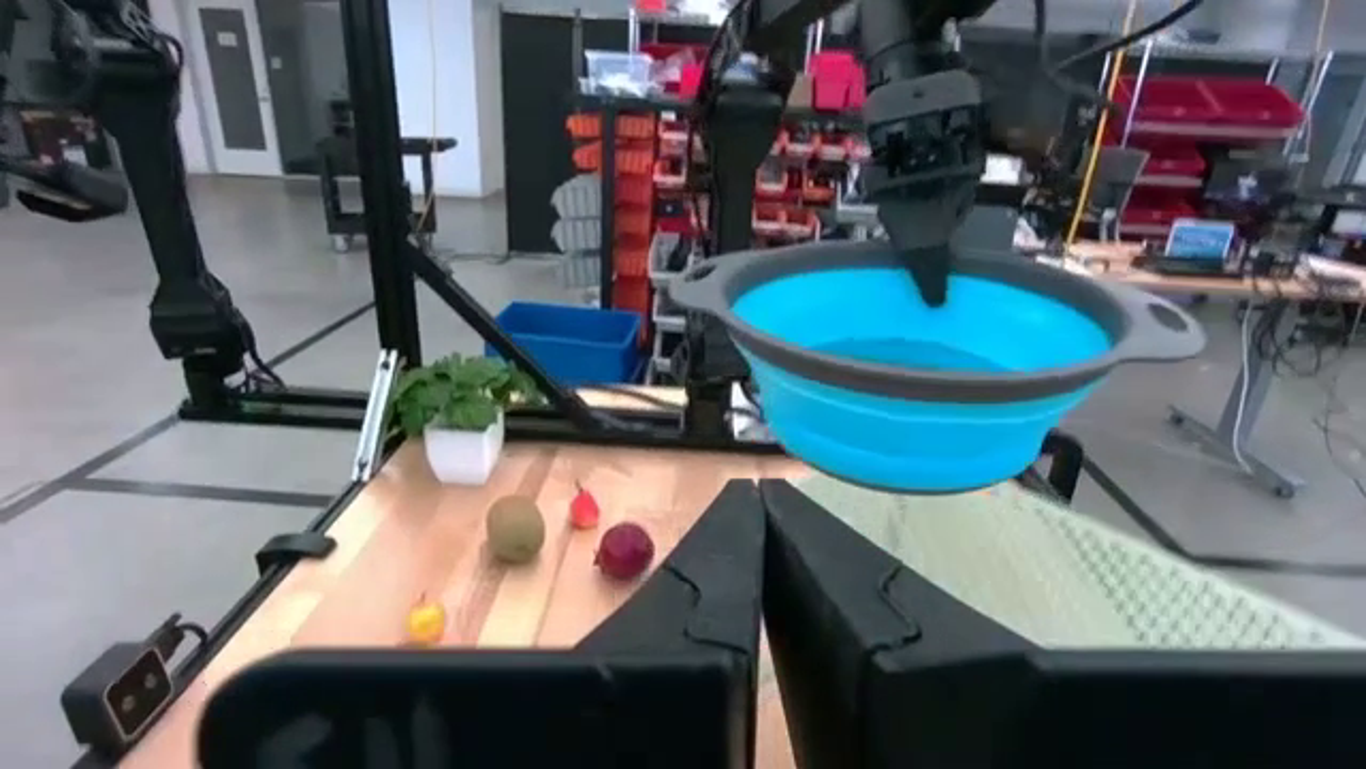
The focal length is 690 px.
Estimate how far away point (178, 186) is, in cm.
73.3
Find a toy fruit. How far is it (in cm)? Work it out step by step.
Pixel: (624, 558)
Endpoints: (612, 577), (638, 525)
Size in pixels = √((638 - 612)² + (577 - 525)²) = 58 px
Real size ≈ 4.9 cm
Depth = focal length × real size / size in pixels = 690 × 4.9 / 58 = 58.3 cm
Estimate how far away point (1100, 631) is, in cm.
35.4
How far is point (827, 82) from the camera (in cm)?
216.0
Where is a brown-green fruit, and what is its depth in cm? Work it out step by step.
Pixel: (515, 515)
Endpoints: (515, 496), (515, 562)
Size in pixels = 562 - 496 = 66 px
Real size ≈ 5.8 cm
Depth = focal length × real size / size in pixels = 690 × 5.8 / 66 = 60.6 cm
